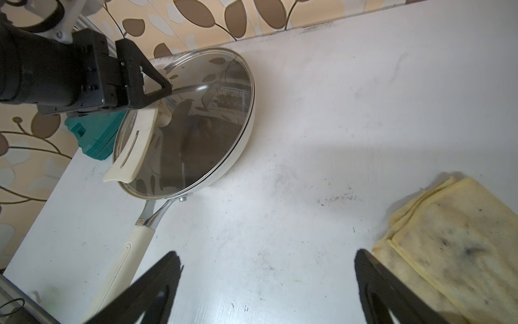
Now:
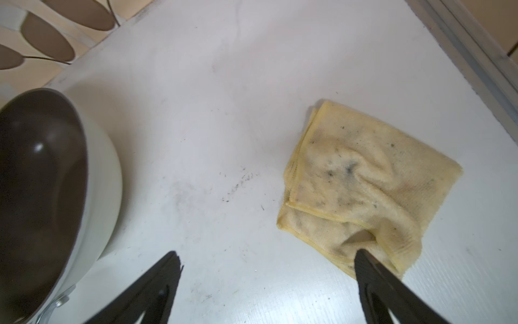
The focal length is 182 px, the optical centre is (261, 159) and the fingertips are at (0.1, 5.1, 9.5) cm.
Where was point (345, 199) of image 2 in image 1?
[453, 274]
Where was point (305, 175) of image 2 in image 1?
[416, 228]
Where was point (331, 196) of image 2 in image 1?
[438, 263]
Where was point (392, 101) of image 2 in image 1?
out of view
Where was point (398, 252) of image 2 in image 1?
out of view
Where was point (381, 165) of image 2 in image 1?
[514, 269]
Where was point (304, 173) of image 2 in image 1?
[416, 225]
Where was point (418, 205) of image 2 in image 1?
out of view
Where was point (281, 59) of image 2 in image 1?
[429, 118]
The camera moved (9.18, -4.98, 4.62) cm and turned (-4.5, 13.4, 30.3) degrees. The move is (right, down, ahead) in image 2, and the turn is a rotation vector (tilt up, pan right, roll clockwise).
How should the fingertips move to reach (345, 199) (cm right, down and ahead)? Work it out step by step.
Match in image 1: (453, 274)
Lens distortion: small
With the camera's turn undone = (453, 274) rotated by (4.5, -13.4, -30.3) degrees = (398, 158)
Parallax in x = 398 - 345 = 53 px
Pixels from centre = 398 - 261 = 137 px
Depth = (focal length × move right - pixels from centre × move ahead) / parallax = (182 × 9.18 - 137 × 4.62) / 53 = (1670.76 - 632.94) / 53 = 1037.82 / 53 = 19.6 cm
Right of the camera ≈ 9.0 cm
Down from the camera ≈ 4.0 cm
From the fingertips = (right, down, depth) - fingertips = (9.0, 4.0, 19.6) - (0.1, 5.1, 9.5) = (8.9, -1.1, 10.1) cm
Between the fingers? no
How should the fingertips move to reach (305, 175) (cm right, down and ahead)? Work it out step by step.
Match in image 1: (416, 228)
Lens distortion: small
With the camera's turn undone = (416, 228) rotated by (4.5, -13.4, -30.3) degrees = (361, 141)
Parallax in x = 361 - 305 = 56 px
Pixels from centre = 361 - 261 = 100 px
Depth = (focal length × move right - pixels from centre × move ahead) / parallax = (182 × 9.18 - 100 × 4.62) / 56 = (1670.76 - 462) / 56 = 1208.76 / 56 = 21.6 cm
Right of the camera = (x - centre x) × depth / focal length = (305 - 261) × 21.6 / 182 = 5.2 cm
Down from the camera = (y - centre y) × depth / focal length = (175 - 159) × 21.6 / 182 = 1.9 cm
From the fingertips = (right, down, depth) - fingertips = (5.2, 1.9, 21.6) - (0.1, 5.1, 9.5) = (5.1, -3.2, 12.1) cm
Between the fingers? no
